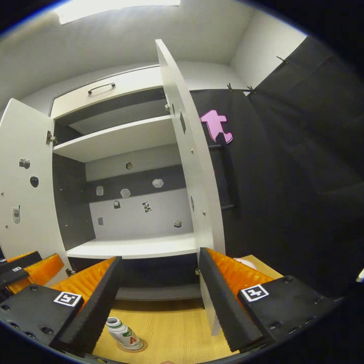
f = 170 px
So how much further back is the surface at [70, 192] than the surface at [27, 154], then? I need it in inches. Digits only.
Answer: 10.7
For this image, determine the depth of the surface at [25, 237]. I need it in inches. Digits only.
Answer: 10.6
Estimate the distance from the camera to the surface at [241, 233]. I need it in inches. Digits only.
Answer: 37.1
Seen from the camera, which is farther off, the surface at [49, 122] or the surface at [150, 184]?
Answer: surface at [150, 184]
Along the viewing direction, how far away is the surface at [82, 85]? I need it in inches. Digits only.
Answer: 19.5
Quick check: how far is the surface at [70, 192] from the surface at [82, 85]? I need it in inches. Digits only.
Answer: 22.4
